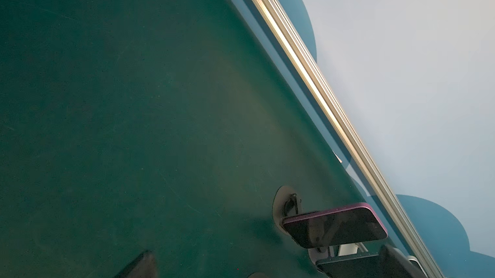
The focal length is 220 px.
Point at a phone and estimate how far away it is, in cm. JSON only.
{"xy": [349, 224], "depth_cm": 30.7}
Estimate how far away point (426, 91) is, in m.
0.42
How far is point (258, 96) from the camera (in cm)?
44.0
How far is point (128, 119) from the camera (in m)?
0.27
